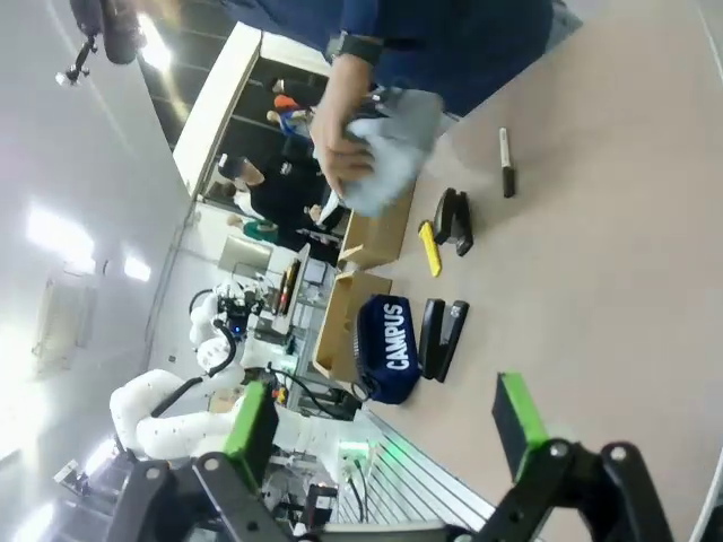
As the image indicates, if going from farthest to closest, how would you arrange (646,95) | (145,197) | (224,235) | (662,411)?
(224,235)
(145,197)
(646,95)
(662,411)

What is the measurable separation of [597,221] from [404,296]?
0.470 m

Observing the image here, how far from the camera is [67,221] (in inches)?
98.03

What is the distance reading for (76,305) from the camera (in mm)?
2884

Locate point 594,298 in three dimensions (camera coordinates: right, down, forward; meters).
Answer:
(0.214, 0.018, 0.333)

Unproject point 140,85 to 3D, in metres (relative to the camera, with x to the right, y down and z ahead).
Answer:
(-2.072, -1.817, 3.115)

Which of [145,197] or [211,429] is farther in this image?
[145,197]

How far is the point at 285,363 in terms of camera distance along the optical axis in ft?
8.555

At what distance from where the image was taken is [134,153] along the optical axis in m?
3.464

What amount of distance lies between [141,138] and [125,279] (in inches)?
61.31

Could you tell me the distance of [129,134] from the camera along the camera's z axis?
3.213m

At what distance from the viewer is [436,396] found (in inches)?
22.05

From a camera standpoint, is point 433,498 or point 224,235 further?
point 224,235

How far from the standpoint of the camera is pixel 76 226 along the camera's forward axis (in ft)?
8.713

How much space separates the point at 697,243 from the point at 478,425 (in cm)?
31.2

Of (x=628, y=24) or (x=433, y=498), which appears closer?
(x=628, y=24)

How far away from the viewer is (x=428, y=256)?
71.3 cm

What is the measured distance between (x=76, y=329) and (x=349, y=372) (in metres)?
3.245

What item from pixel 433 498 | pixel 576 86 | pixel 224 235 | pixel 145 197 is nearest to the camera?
pixel 576 86

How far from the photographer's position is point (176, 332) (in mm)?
5456

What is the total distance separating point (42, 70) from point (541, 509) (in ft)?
9.185

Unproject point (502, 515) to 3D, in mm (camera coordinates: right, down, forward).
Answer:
(32, 55, 80)

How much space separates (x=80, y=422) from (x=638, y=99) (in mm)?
4442
